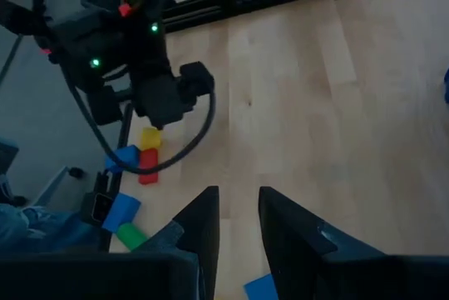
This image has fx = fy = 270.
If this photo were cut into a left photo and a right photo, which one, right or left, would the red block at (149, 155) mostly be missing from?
right
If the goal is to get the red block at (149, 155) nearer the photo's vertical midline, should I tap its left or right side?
left
